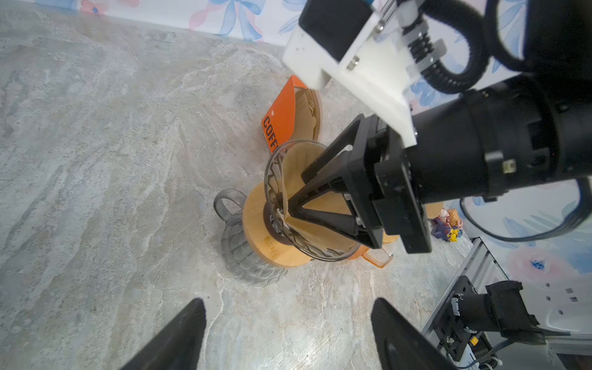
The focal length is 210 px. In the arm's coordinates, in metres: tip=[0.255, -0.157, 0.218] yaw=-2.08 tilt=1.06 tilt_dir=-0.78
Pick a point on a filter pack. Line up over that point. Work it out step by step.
Filter pack: pixel (280, 112)
Spot straight below the gripper: (216, 318)
Error right in the image ~ 0.049 m
Error up in the image ~ 0.296 m
Image right, in the arm's axes = (cos(yaw), sin(yaw)) = (cos(-2.08), sin(-2.08)) = (-0.487, -0.873)
Image up, in the arm's axes = (-sin(yaw), cos(yaw)) = (0.873, -0.487)
Move = error right * image right + error up * image up = 0.049 * (-0.487, -0.873) + 0.296 * (0.873, -0.487) = (0.235, -0.187) m
New position = tip + move = (0.255, -0.157) + (0.235, -0.187) = (0.490, -0.344) m
Length of the move = sqrt(0.235**2 + (-0.187)**2) = 0.300 m
Lined up before moving (within 0.02 m)? 0.300 >= 0.02, so no
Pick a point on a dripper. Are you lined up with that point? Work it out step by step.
Dripper: pixel (256, 220)
Spot straight below the gripper: (216, 318)
Error right in the image ~ 0.010 m
Error up in the image ~ 0.081 m
Image right, in the arm's axes = (cos(yaw), sin(yaw)) = (cos(-2.08), sin(-2.08)) = (-0.487, -0.873)
Image up, in the arm's axes = (-sin(yaw), cos(yaw)) = (0.873, -0.487)
Move = error right * image right + error up * image up = 0.010 * (-0.487, -0.873) + 0.081 * (0.873, -0.487) = (0.066, -0.048) m
New position = tip + move = (0.255, -0.157) + (0.066, -0.048) = (0.321, -0.205) m
Length of the move = sqrt(0.066**2 + (-0.048)**2) = 0.082 m
Lined up (within 0.02 m)? 0.082 >= 0.02, so no
